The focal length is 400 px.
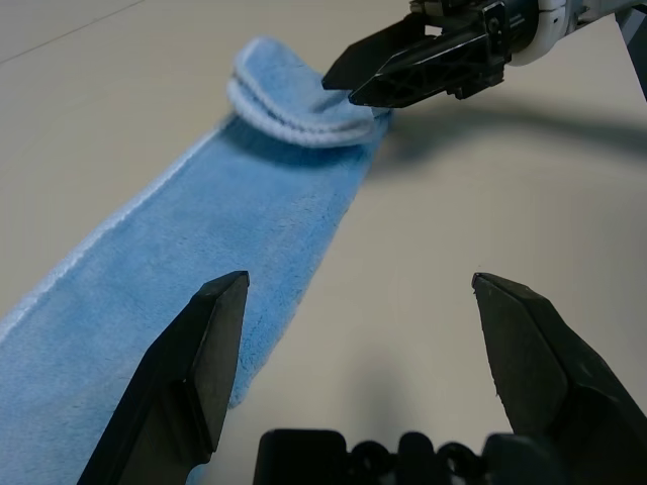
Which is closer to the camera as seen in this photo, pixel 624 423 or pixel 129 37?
pixel 624 423

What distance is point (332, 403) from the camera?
163 millimetres

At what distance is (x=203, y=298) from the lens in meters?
0.097

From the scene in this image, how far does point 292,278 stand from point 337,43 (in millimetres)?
284

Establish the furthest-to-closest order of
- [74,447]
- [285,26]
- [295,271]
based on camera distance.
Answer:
[285,26] → [295,271] → [74,447]

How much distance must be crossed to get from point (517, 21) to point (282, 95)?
0.148 meters

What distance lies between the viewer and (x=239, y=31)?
0.388m

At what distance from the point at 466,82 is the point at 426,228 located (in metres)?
0.097

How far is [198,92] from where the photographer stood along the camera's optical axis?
306 millimetres

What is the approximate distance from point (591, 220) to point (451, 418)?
0.538ft

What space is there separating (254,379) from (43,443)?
76 mm

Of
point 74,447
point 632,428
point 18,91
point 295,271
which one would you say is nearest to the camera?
point 632,428

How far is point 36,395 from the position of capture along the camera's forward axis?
0.150m

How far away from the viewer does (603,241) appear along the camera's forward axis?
0.232m

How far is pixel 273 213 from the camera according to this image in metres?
0.221

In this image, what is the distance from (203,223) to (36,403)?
0.104 m

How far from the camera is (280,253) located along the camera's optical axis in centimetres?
20.5

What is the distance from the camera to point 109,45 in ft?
1.150

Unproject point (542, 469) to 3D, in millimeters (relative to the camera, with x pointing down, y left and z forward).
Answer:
(33, -32, 58)

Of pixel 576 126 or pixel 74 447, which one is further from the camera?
pixel 576 126

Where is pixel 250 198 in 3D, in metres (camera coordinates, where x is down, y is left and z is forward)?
(-0.027, 0.041, 0.226)

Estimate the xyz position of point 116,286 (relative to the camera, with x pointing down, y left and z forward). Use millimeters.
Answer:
(19, 94, 181)

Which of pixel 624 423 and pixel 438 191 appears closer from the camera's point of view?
pixel 624 423
